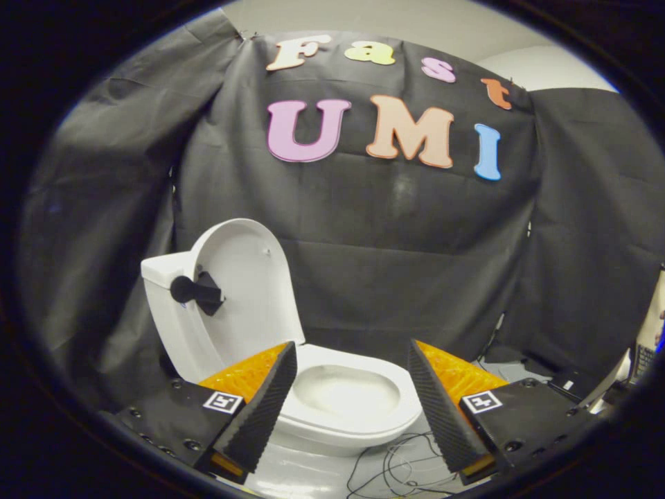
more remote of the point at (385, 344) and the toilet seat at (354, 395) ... the point at (385, 344)
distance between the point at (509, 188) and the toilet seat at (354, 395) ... 112.7cm
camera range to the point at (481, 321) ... 88.4cm
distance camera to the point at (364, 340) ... 86.5cm
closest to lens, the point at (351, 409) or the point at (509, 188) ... the point at (351, 409)
